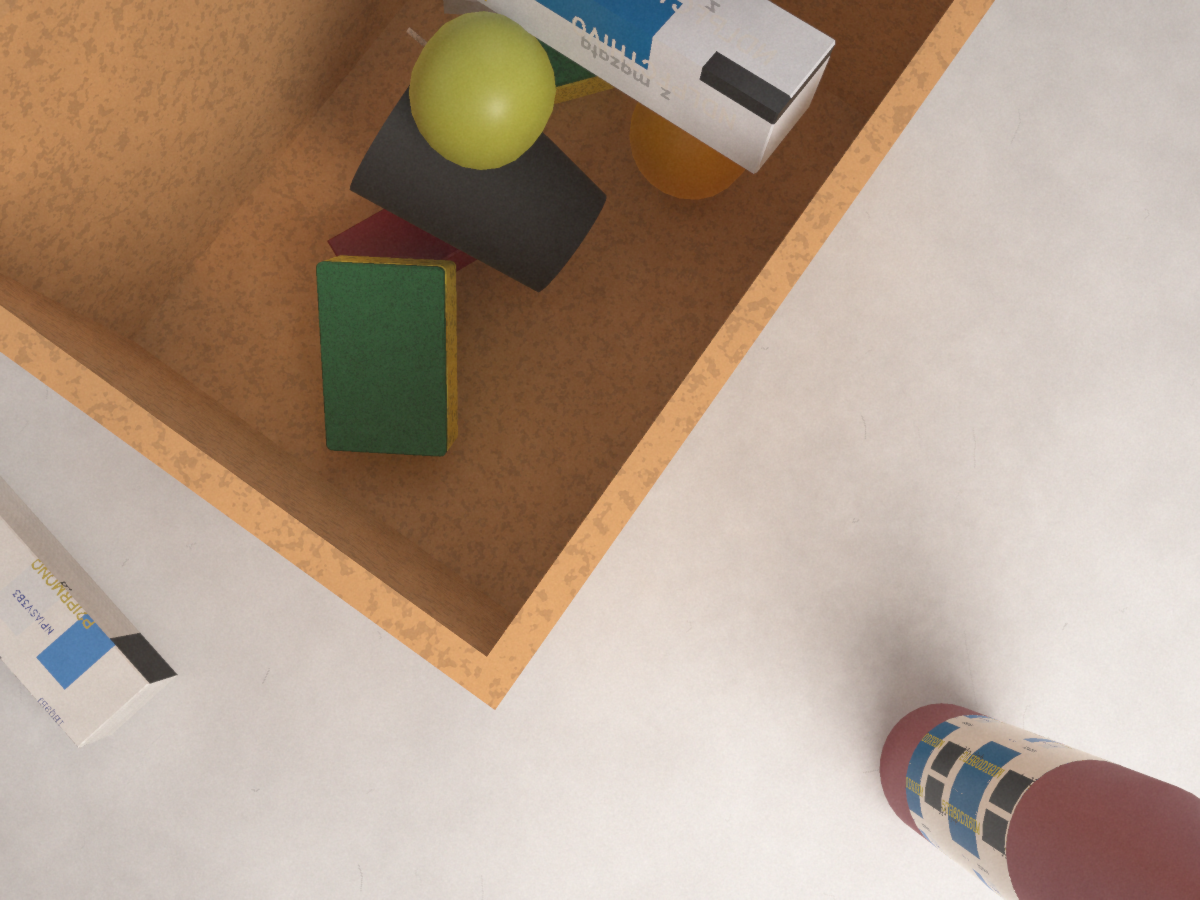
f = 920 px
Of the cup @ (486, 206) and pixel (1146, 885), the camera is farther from the cup @ (486, 206).
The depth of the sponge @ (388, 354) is 0.485 metres.
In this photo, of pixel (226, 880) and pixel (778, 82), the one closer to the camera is pixel (778, 82).
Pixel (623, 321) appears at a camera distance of 0.550 metres.
